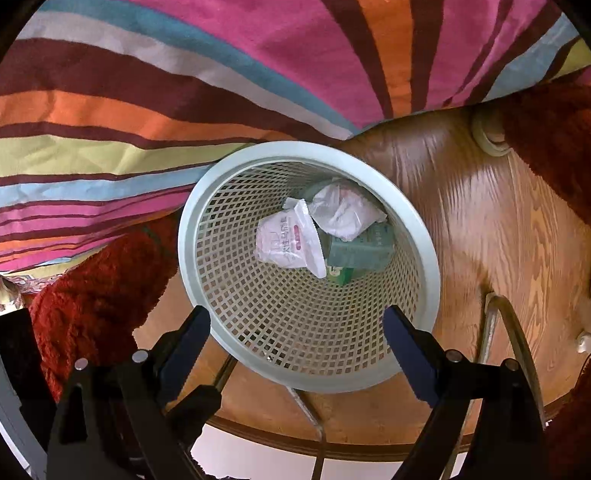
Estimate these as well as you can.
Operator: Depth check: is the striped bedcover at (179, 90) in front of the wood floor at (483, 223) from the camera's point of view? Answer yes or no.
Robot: Yes.
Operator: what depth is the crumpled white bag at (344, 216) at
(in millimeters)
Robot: The crumpled white bag at (344, 216) appears at a camera distance of 257 millimeters.
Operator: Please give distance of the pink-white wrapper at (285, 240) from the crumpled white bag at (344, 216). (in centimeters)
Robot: The actual distance between the pink-white wrapper at (285, 240) and the crumpled white bag at (344, 216) is close to 8 centimeters.
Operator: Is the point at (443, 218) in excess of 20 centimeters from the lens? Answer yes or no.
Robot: Yes.
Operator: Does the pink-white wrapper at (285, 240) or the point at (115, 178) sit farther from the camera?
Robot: Of the pink-white wrapper at (285, 240) and the point at (115, 178), the one sitting further away is the pink-white wrapper at (285, 240).
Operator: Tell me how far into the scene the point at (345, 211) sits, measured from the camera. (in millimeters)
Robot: The point at (345, 211) sits 258 millimeters from the camera.
